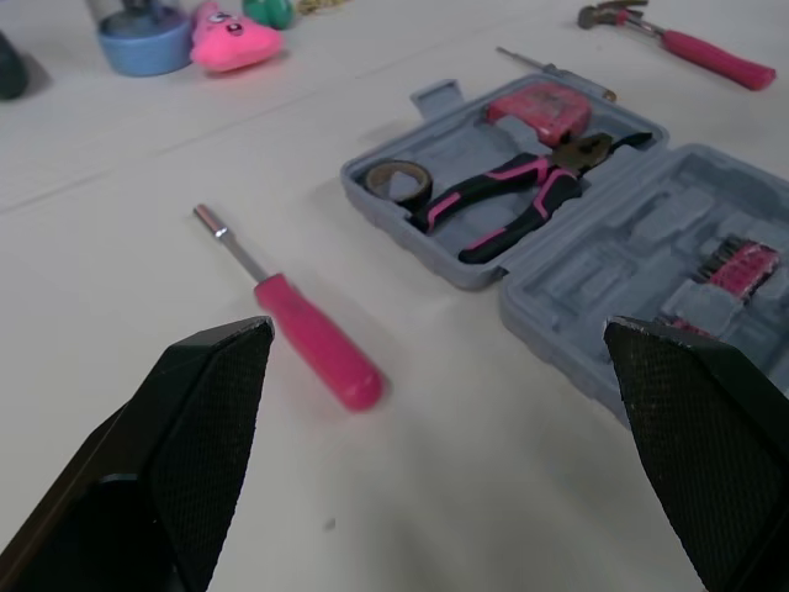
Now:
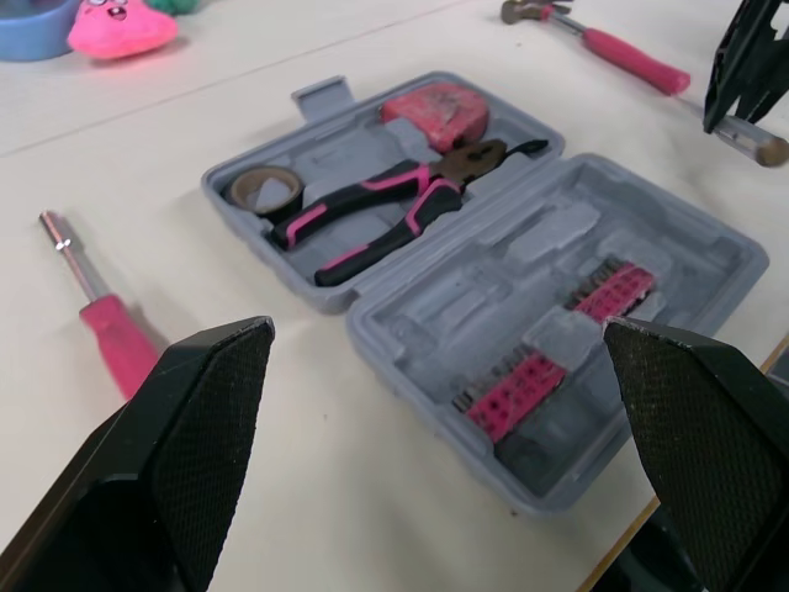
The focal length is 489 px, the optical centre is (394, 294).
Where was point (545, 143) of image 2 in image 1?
[649, 136]
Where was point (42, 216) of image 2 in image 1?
[196, 209]
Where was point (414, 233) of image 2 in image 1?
[544, 218]
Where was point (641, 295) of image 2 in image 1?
[768, 270]
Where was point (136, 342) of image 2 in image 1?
[311, 313]
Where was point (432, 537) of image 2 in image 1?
[605, 482]
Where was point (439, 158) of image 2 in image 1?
[551, 151]
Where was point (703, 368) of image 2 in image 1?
on the gripper
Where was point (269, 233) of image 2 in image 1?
[410, 218]
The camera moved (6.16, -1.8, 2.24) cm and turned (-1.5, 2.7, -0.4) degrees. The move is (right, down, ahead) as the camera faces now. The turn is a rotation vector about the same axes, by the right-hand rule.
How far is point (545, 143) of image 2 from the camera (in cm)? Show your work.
In image 1: (649, 136)
Lens distortion: small
With the camera's turn undone = (649, 136) rotated by (1.5, -2.7, 0.4) degrees = (624, 127)
Parallax in x = 624 − 545 = 79 px
Pixels from centre = 624 − 394 = 230 px
Depth = (focal length × move right − pixels from centre × move ahead) ÷ parallax = (489 × 6.16 − 230 × 2.24) ÷ 79 = (3012.24 − 515.2) ÷ 79 = 2497.04 ÷ 79 = 31.6 cm
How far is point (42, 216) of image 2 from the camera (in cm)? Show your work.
In image 1: (196, 209)
Lens distortion: small
With the camera's turn undone = (196, 209) rotated by (1.5, -2.7, 0.4) degrees = (168, 192)
Parallax in x = 168 − 42 = 126 px
Pixels from centre = 168 − 394 = -226 px
Depth = (focal length × move right − pixels from centre × move ahead) ÷ parallax = (489 × 6.16 − (-226) × 2.24) ÷ 126 = (3012.24 − (-506.24)) ÷ 126 = 3518.48 ÷ 126 = 27.9 cm
